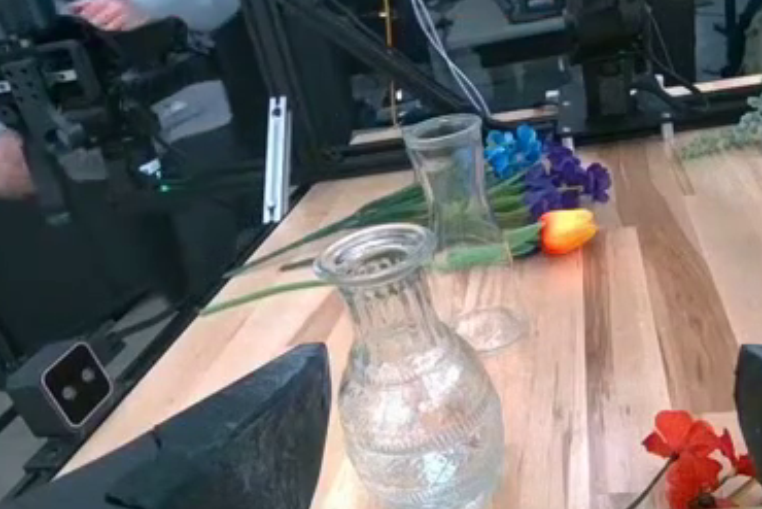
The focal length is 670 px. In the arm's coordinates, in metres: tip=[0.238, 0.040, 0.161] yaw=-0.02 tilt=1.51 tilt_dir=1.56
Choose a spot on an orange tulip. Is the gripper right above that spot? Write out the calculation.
Orange tulip: at (571, 229)
Going straight down, the gripper lands: below the image
Gap right in the image ≈ 0.032 m
Gap up in the image ≈ 0.391 m
Image right, in the arm's axes = (cos(yaw), sin(yaw)) = (cos(-0.02), sin(-0.02)) = (1.000, -0.020)
Image up, in the arm's axes = (-sin(yaw), cos(yaw)) = (0.020, 1.000)
Move = gap right * image right + gap up * image up = 0.032 * (1.000, -0.020) + 0.391 * (0.020, 1.000) = (0.040, 0.390) m
New position = tip + move = (0.238, 0.040) + (0.040, 0.390) = (0.278, 0.430) m
Distance to move = sqrt(0.040^2 + 0.390^2) = 0.392 m
Lined up (within 0.02 m)? 0.392 >= 0.02, so no
